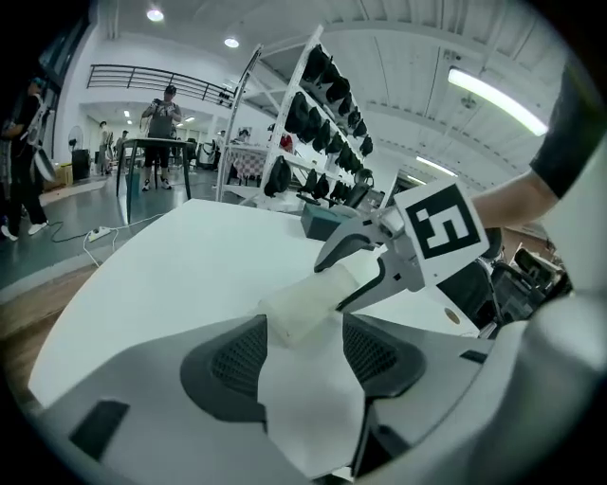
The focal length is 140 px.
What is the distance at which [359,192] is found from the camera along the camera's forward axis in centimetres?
118.0

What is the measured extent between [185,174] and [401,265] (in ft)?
6.239

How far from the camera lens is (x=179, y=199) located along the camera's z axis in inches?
59.30

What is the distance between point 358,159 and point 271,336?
2.337m

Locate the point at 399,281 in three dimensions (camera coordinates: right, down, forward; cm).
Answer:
(10.3, 4.1, 13.8)

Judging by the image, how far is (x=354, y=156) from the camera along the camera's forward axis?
1573mm

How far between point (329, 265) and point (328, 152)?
51.85 inches

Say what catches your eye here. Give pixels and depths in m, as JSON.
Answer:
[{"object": "case", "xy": [303, 308], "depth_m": 0.163}]

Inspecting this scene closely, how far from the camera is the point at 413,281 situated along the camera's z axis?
4.93 inches

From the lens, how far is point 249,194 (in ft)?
3.540

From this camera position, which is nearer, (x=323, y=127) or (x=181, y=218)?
(x=181, y=218)

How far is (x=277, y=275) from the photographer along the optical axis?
24.2 cm

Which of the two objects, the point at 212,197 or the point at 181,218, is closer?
the point at 181,218

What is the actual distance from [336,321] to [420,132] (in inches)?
167.03

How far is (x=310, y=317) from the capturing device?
0.518 ft

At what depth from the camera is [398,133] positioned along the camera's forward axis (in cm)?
271.5

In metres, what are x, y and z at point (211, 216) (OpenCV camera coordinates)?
(-0.264, -0.079, 0.357)

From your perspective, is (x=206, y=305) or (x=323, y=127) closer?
(x=206, y=305)
